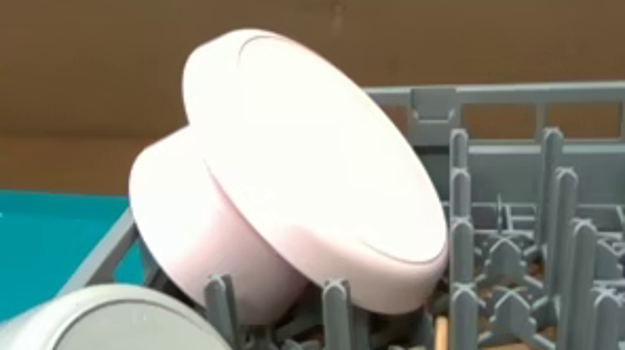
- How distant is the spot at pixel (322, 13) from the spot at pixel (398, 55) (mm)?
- 76 millimetres
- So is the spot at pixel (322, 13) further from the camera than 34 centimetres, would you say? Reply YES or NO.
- YES
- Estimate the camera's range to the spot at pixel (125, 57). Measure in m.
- 0.675 metres
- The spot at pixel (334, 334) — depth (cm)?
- 30.2 centimetres
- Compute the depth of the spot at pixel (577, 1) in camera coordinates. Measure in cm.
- 54.6 centimetres
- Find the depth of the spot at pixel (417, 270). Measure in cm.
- 34.0 centimetres
